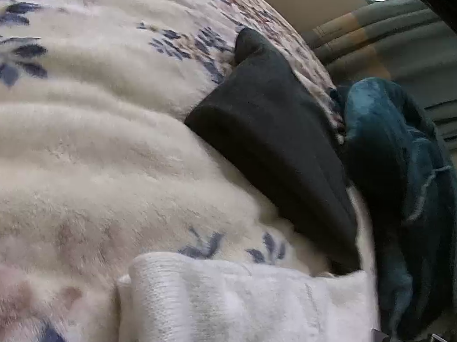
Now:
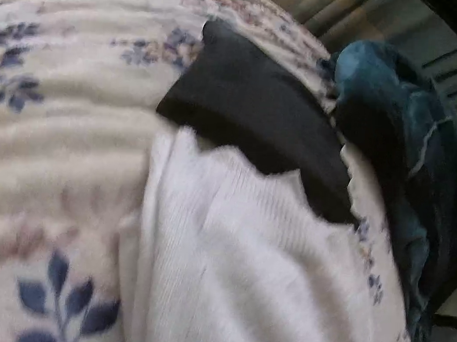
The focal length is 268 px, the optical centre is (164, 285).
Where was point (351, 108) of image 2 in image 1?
[361, 147]
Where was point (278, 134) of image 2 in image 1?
[311, 175]
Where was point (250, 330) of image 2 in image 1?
out of view
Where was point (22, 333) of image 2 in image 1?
out of view
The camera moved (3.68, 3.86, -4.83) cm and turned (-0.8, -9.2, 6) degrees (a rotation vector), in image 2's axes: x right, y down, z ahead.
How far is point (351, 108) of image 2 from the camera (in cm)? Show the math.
Match in image 1: (361, 147)
Lens distortion: too large to triangulate
Estimated depth ~ 35.3 cm
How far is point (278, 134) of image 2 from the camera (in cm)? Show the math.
Match in image 1: (311, 175)
Lens distortion: too large to triangulate
Estimated depth ~ 23.1 cm
